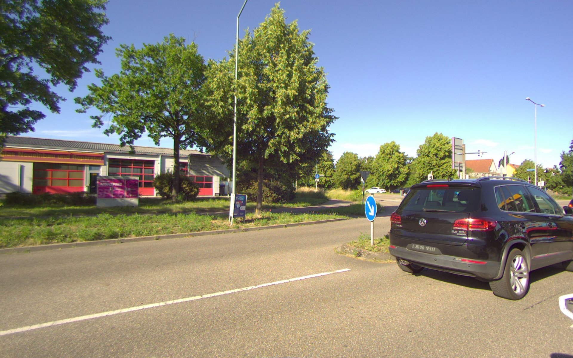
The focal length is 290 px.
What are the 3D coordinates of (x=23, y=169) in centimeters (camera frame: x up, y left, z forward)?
(94, 2147, 2379)

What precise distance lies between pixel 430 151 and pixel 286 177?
46207mm

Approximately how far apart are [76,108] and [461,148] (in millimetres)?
35496

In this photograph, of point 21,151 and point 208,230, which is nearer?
point 208,230

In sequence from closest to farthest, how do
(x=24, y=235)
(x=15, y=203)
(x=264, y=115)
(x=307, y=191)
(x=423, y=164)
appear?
1. (x=24, y=235)
2. (x=264, y=115)
3. (x=15, y=203)
4. (x=307, y=191)
5. (x=423, y=164)

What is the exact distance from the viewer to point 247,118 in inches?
462

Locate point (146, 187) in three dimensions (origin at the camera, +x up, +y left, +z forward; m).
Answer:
(-0.58, 14.00, 28.91)

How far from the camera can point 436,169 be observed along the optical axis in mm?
60190

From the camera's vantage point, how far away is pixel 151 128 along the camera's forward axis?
1644 cm

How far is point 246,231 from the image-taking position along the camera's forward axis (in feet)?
33.7

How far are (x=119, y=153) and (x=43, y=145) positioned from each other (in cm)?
554

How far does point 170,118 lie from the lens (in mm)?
19632

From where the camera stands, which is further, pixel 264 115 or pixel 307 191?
pixel 307 191

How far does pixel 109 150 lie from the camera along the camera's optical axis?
27075 millimetres

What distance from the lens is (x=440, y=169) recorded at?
5976 cm

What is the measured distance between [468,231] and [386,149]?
6862 cm

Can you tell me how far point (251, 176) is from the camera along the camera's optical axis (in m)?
23.0

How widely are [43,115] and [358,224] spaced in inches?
692

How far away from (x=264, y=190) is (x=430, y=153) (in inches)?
1929

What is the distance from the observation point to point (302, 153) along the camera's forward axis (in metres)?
14.2

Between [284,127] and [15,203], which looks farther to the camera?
[15,203]

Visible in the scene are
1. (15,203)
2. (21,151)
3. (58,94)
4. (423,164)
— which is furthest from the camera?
(423,164)

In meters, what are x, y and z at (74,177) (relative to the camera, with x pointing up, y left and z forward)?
(0.36, 18.83, 25.88)
